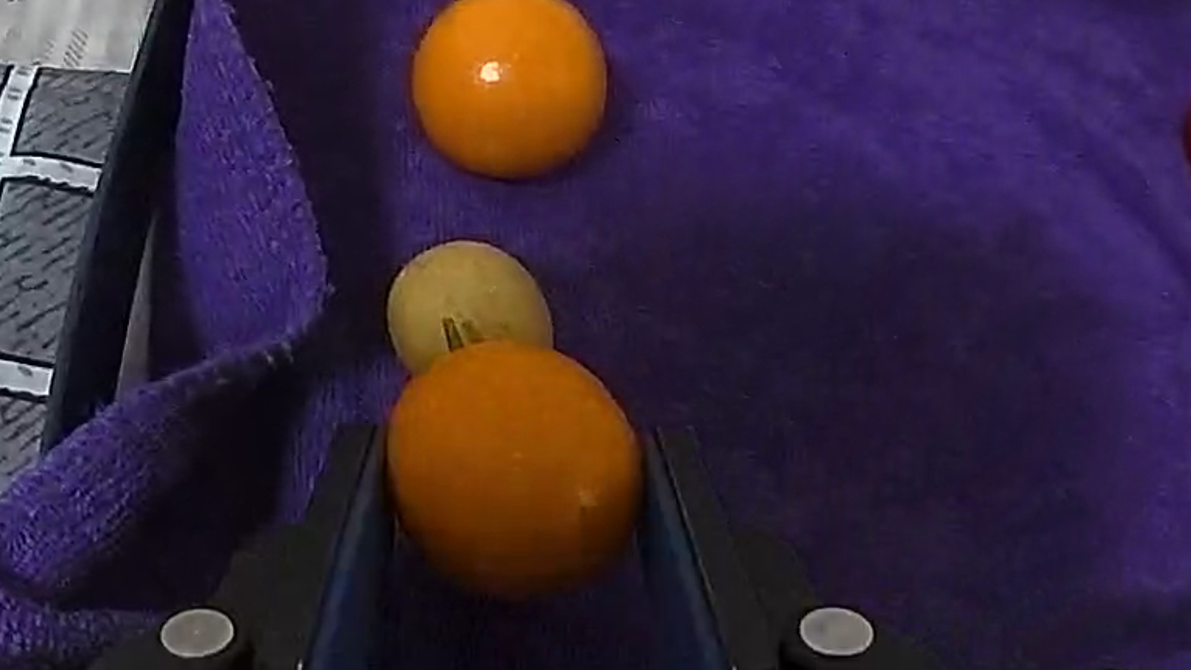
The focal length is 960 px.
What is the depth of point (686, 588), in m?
0.087
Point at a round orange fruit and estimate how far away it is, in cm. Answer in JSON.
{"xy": [510, 465], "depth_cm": 10.7}
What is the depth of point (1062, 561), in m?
0.146
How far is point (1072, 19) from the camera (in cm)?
24.0
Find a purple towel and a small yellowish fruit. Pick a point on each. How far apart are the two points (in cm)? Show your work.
Purple towel: pixel (918, 218), depth ≈ 18.7 cm
Small yellowish fruit: pixel (468, 302), depth ≈ 13.4 cm
Offset in the image plane ≈ 9.1 cm
Depth offset = 18.7 − 13.4 = 5.3 cm
Straight-line distance = √(offset in the image plane² + depth offset²) = √(9.1² + 5.3²) = 10.5 cm
